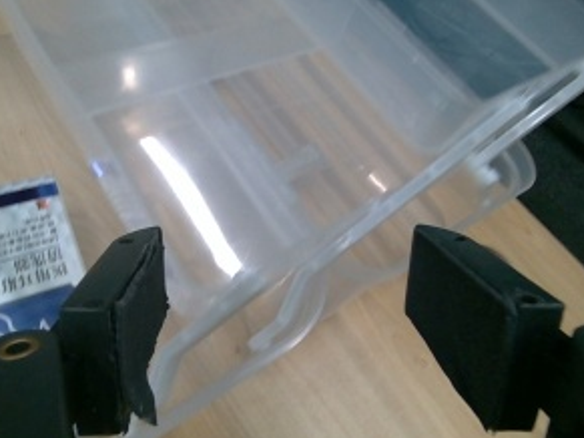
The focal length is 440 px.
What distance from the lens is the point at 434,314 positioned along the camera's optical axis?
0.09 meters

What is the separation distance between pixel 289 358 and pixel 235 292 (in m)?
0.05

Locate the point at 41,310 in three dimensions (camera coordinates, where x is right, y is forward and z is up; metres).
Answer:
(-0.118, 0.194, -0.043)

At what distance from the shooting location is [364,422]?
0.25 metres

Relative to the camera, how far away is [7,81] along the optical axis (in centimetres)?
29.5

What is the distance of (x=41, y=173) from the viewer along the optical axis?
0.27 metres

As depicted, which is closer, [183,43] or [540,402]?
[540,402]

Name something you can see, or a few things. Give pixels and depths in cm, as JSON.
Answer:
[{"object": "side wall", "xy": [308, 286], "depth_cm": 28.5}]

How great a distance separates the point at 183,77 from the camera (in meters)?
0.35

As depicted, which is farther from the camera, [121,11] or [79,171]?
[121,11]

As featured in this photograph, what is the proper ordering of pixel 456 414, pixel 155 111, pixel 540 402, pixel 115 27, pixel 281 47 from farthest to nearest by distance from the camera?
pixel 281 47 > pixel 115 27 > pixel 155 111 > pixel 456 414 > pixel 540 402

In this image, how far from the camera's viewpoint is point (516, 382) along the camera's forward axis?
7.2 cm

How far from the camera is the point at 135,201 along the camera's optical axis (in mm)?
277

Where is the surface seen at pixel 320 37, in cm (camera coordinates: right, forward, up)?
(2.6, 42.2, 17.3)

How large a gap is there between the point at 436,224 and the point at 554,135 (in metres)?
1.54

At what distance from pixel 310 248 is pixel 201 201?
8.0cm

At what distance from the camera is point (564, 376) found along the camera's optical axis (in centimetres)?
6.9

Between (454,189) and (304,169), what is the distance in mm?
131
